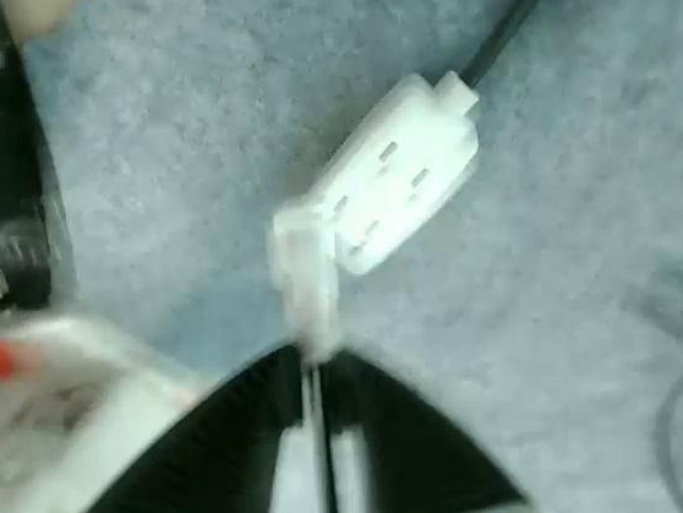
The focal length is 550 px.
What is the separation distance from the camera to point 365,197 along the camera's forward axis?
0.564 ft

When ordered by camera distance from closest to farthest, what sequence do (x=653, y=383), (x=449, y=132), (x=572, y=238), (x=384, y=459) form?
(x=384, y=459)
(x=449, y=132)
(x=572, y=238)
(x=653, y=383)

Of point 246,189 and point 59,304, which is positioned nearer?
point 246,189

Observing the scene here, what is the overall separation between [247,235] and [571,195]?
11.1cm

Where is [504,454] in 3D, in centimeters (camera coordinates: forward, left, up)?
(23.9, -7.1, -8.6)

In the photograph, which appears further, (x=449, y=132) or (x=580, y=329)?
(x=580, y=329)

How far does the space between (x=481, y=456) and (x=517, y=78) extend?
11.1cm

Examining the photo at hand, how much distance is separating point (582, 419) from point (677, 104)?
0.128 meters

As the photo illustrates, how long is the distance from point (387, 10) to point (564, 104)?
5.8cm

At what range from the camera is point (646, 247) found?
179mm

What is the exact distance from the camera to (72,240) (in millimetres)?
211

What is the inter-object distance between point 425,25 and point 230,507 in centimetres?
13.0

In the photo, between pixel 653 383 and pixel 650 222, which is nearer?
pixel 650 222

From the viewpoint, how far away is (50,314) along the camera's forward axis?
0.220 metres

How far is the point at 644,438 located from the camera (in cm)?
22.3

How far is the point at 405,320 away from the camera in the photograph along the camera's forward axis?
209 millimetres

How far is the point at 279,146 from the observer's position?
180mm

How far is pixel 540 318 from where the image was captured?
0.656 ft

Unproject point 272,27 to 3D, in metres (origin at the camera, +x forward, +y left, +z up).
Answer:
(0.160, 0.020, 0.066)

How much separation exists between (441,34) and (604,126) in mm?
55

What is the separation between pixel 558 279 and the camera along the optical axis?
0.624ft

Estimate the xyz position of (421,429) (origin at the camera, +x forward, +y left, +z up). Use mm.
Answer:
(99, -14, -31)

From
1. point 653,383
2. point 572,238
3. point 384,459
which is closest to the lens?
point 384,459
